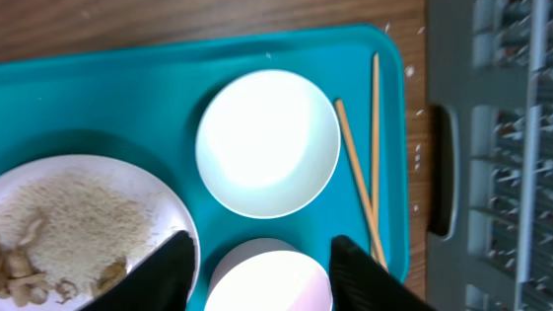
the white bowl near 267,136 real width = 11.7cm.
